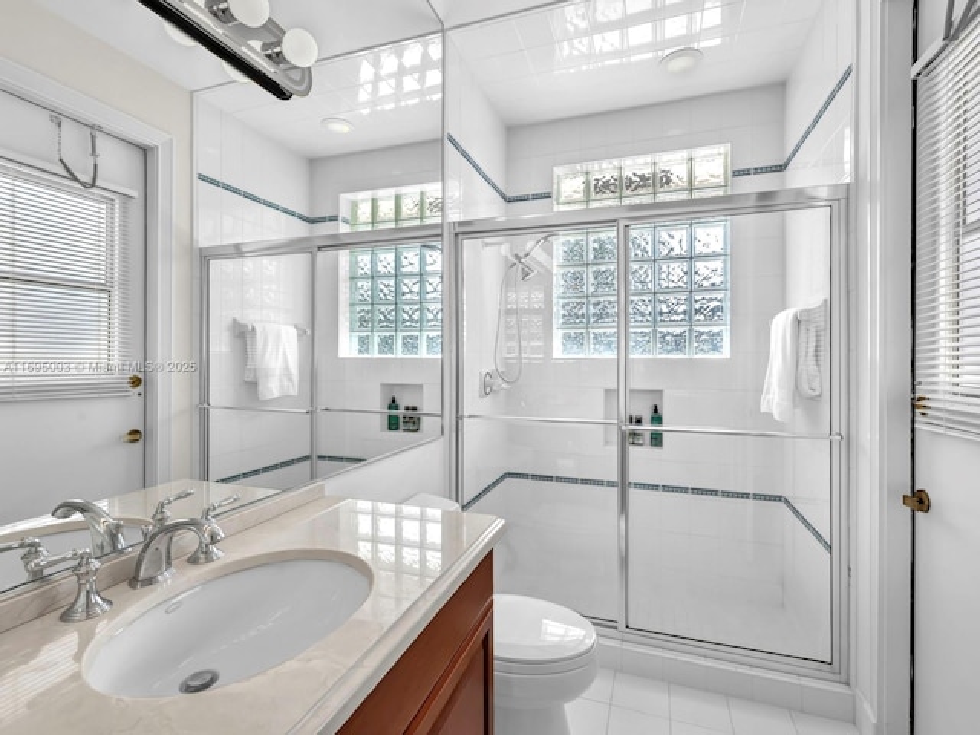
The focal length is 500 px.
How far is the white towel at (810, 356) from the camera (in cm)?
188.6
